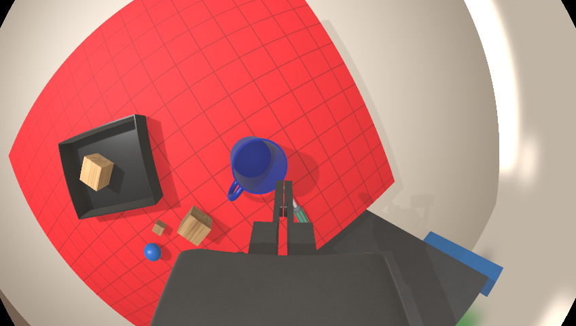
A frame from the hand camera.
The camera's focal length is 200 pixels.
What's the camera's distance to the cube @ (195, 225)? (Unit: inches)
12.4 inches

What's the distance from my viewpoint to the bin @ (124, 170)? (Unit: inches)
11.6 inches

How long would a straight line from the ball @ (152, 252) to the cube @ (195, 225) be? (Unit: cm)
12.6 centimetres

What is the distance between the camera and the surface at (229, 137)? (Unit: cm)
35.5 centimetres

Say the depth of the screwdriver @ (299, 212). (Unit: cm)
40.6 centimetres

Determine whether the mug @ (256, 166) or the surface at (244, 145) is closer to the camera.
The surface at (244, 145)

